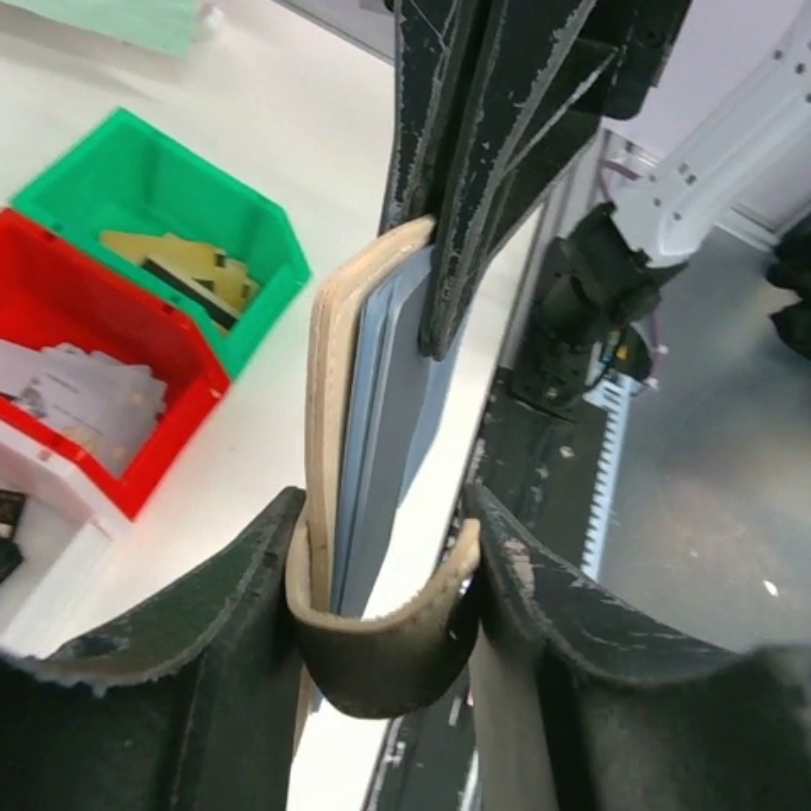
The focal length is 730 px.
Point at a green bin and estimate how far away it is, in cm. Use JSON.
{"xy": [130, 181], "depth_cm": 56.4}
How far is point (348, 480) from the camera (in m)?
0.123
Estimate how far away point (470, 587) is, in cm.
11.2
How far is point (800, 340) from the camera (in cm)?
78.7
